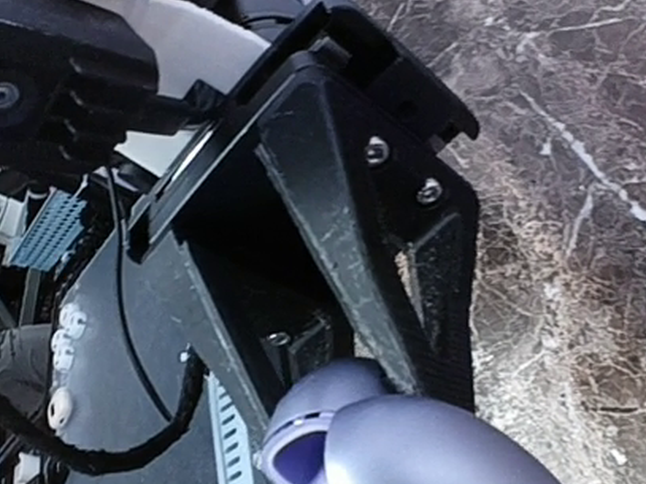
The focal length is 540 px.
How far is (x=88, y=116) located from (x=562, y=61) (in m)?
0.275

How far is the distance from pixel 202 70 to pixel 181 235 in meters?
0.044

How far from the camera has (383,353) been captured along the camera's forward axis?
0.096 meters

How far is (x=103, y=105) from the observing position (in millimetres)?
103

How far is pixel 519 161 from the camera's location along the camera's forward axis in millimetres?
286

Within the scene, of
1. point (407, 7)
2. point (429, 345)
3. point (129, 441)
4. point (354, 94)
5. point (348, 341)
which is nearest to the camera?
point (429, 345)

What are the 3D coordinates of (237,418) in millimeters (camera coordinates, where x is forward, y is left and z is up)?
(373, 62, -126)

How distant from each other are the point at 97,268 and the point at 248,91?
2.168ft

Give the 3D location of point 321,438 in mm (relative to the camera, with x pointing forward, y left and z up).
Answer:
(91, 0, -34)

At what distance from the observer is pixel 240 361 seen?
0.117 metres

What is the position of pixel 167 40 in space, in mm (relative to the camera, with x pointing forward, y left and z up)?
(127, 39, 51)

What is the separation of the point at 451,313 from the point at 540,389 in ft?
0.466

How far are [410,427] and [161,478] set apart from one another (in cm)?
41.4

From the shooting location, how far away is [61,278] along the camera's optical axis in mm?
867

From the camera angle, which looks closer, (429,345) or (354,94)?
(429,345)

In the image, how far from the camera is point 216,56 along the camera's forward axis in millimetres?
138

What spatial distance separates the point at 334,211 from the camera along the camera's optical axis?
10.7 cm

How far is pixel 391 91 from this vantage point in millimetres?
137

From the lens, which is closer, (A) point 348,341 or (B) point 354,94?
(B) point 354,94

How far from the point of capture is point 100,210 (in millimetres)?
760

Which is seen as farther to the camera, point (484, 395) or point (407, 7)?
point (407, 7)

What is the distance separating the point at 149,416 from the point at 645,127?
17.74 inches

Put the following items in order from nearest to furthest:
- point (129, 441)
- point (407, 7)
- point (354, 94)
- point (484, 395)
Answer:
point (354, 94)
point (484, 395)
point (407, 7)
point (129, 441)
